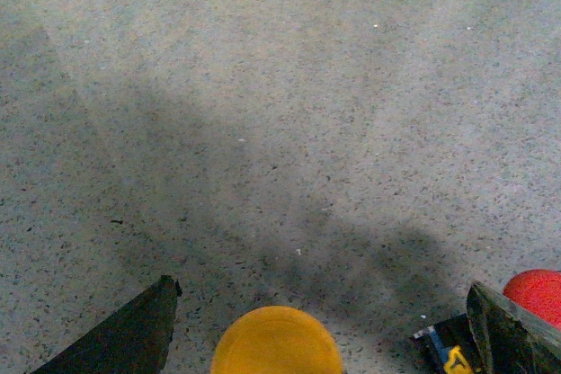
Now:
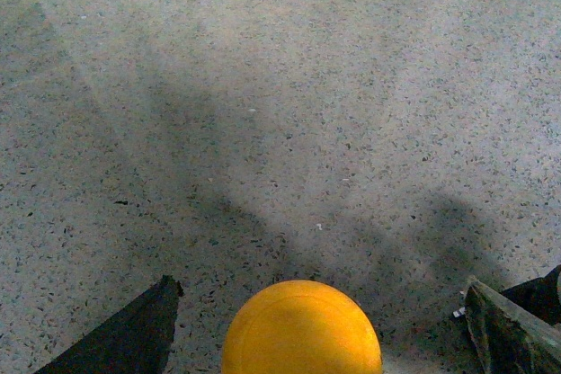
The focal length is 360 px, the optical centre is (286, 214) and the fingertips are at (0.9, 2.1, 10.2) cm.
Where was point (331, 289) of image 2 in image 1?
[305, 314]
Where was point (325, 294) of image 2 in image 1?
[300, 318]
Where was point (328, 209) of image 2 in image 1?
[307, 235]
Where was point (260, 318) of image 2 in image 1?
[244, 338]
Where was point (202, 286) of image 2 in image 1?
[190, 303]
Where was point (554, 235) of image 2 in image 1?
[505, 266]
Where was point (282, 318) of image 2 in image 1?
[263, 339]
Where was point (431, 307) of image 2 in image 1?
[394, 329]
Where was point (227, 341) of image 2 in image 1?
[216, 357]
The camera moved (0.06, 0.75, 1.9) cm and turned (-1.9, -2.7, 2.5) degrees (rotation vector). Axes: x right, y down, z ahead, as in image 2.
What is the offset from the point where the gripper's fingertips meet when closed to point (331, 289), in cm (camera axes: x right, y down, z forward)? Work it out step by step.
In image 1: (305, 314)
Lens distortion: small
Corrected for the turn = (305, 314) rotated by (1.9, 2.7, -2.5) degrees = (326, 300)
Parallax in y = 300 - 289 = 11 px
Pixels from centre = 300 - 214 = 86 px
Depth = (focal length * move down - pixels from centre * move ahead) / parallax = (360 * 0.75 - 86 * 1.9) / 11 = (270 - 163.4) / 11 = 106.6 / 11 = 9.7 cm
Right of the camera = (x - centre x) * depth / focal length = (331 - 286) * 9.7 / 360 = 1.2 cm
Down from the camera = (y - centre y) * depth / focal length = (289 - 214) * 9.7 / 360 = 2.0 cm
Offset = (right, down, depth) - fingertips = (1.2, 2.0, 9.7) - (0.9, 2.1, 10.2) = (0.3, -0.1, -0.5) cm
Between the fingers? yes
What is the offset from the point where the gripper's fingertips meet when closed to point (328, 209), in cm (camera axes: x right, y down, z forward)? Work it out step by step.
In image 1: (307, 235)
Lens distortion: small
Corrected for the turn = (307, 235) rotated by (1.9, 2.7, -2.5) degrees = (325, 222)
Parallax in y = 222 - 209 = 13 px
Pixels from centre = 222 - 214 = 8 px
Depth = (focal length * move down - pixels from centre * move ahead) / parallax = (360 * 0.75 - 8 * 1.9) / 13 = (270 - 15.2) / 13 = 254.8 / 13 = 19.6 cm
Right of the camera = (x - centre x) * depth / focal length = (328 - 286) * 19.6 / 360 = 2.3 cm
Down from the camera = (y - centre y) * depth / focal length = (209 - 214) * 19.6 / 360 = -0.3 cm
Offset = (right, down, depth) - fingertips = (2.3, -0.3, 19.6) - (0.9, 2.1, 10.2) = (1.4, -2.4, 9.4) cm
Between the fingers? no
